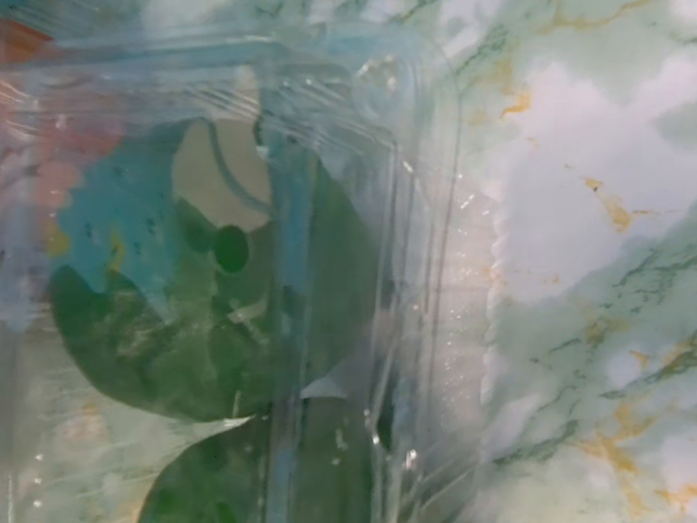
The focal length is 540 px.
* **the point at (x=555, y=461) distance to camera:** 13.7 cm.
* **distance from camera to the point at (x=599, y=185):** 13.3 cm.
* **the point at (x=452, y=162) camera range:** 16.2 cm.
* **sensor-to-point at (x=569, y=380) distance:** 13.6 cm.
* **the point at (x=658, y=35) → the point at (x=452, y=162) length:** 6.6 cm.
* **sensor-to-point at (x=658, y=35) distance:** 12.5 cm.
